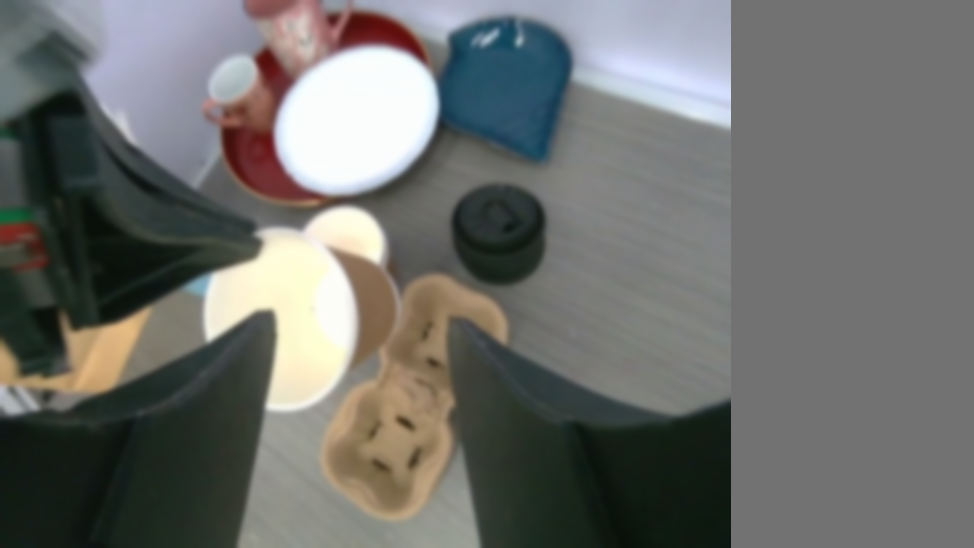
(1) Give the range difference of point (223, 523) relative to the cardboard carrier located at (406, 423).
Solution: My estimate is -33.1 centimetres.
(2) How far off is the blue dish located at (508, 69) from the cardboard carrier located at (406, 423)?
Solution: Estimated: 40.8 centimetres.
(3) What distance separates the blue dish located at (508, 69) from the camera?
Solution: It's about 51.2 centimetres away.
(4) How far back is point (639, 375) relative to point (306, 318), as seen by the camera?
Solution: Around 12.7 centimetres deeper.
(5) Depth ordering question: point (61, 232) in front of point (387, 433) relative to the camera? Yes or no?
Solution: yes
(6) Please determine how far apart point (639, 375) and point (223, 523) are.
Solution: Straight line: 42.1 centimetres.
